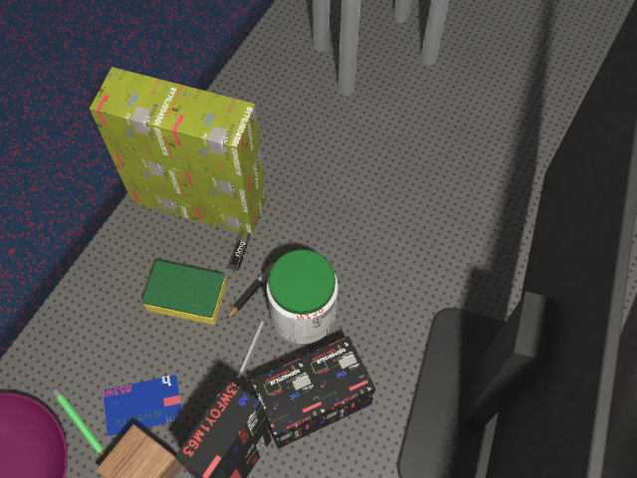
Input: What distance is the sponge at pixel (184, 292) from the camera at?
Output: 90.0 cm
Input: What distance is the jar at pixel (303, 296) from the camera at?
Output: 81.2 cm
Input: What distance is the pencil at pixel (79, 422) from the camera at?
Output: 85.4 cm
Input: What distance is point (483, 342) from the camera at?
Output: 89.4 cm
